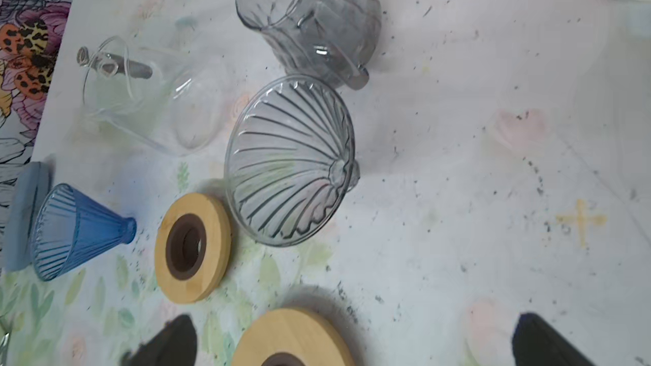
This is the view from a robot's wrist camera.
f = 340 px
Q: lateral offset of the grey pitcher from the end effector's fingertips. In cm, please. 2.9 centimetres to the left
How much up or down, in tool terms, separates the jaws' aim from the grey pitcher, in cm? 5.3 centimetres up
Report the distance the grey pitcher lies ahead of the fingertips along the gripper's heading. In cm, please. 20.3 centimetres
